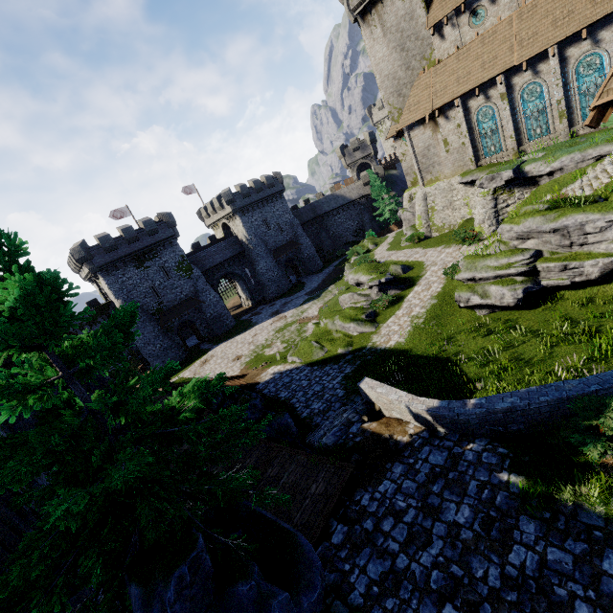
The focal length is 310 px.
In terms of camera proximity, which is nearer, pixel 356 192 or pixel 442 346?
pixel 442 346

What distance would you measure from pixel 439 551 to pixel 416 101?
31.7 metres

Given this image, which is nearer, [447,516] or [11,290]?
[11,290]

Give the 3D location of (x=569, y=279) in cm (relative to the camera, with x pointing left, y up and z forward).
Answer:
(-1139, 118, 1327)

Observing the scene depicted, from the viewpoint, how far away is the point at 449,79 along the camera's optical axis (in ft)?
80.4

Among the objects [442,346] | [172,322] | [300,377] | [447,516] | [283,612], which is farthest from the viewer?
[172,322]

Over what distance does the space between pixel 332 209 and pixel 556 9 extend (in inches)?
1479

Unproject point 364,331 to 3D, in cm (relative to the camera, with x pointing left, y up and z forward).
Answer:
(-363, -159, 1922)

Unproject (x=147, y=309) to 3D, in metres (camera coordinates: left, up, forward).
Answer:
(19.50, -0.41, 37.47)

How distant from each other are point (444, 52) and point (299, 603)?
117 feet

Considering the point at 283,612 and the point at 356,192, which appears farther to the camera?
the point at 356,192

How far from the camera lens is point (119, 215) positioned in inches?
1719

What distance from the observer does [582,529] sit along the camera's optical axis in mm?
5254

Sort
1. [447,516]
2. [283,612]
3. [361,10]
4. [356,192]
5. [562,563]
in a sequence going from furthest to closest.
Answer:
[356,192]
[361,10]
[447,516]
[562,563]
[283,612]

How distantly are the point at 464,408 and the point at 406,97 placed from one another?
105 feet

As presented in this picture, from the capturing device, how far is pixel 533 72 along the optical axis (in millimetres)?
20906

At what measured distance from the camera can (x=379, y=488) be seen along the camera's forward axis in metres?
7.46

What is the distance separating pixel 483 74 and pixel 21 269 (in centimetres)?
2989

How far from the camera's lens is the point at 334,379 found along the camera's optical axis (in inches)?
637

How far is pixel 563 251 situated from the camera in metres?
13.6

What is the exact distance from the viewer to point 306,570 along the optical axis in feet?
16.6

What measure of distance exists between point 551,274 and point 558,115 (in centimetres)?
1489

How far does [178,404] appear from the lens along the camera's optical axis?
6789 mm
